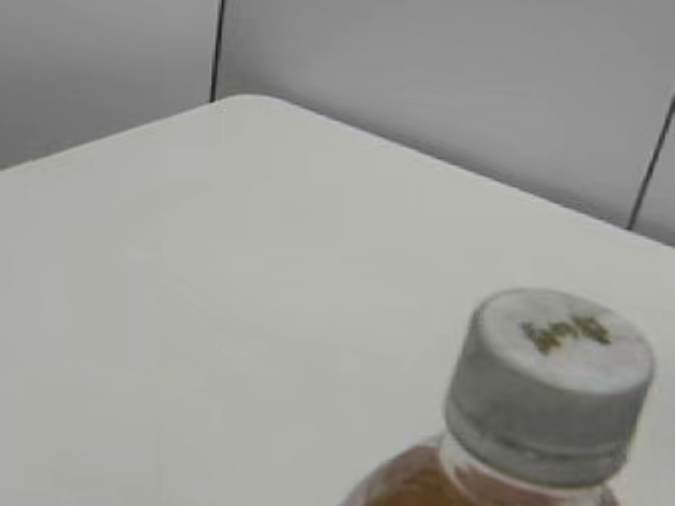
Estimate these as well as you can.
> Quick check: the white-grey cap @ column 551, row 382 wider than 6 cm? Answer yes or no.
no
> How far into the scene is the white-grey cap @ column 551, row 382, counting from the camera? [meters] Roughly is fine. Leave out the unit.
0.14
